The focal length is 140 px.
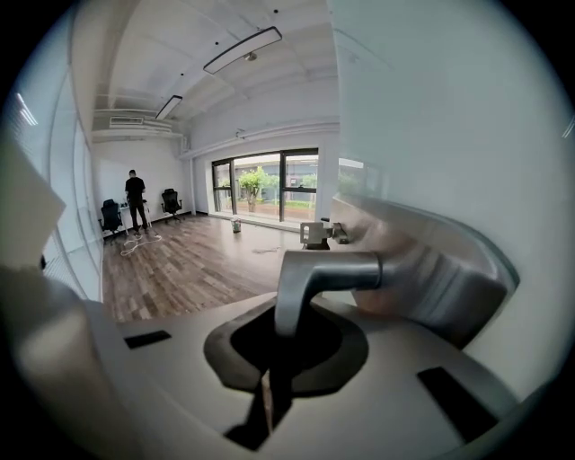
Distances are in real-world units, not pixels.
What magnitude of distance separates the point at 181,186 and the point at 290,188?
155.06 inches

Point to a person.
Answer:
(135, 198)

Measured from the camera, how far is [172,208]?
137.61 inches

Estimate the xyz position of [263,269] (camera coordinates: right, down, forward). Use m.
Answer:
(-0.309, 0.538, 1.663)

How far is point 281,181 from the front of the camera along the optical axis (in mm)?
3022

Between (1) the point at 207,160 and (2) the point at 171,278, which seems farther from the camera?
(1) the point at 207,160

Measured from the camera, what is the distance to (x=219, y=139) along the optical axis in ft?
9.65

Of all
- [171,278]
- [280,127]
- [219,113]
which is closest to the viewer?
[171,278]

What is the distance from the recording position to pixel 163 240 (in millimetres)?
2280

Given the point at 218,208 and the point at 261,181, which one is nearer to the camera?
the point at 261,181

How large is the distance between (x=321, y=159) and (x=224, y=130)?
2575 mm

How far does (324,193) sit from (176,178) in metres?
4.79

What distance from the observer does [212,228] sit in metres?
3.02

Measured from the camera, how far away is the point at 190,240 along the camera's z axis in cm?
235.4

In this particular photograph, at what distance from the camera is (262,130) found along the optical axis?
2.15 metres

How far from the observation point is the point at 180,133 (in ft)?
10.55

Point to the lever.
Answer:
(332, 273)

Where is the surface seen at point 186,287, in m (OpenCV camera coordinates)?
(-1.120, 0.666, 1.219)

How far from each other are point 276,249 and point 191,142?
14.781 feet
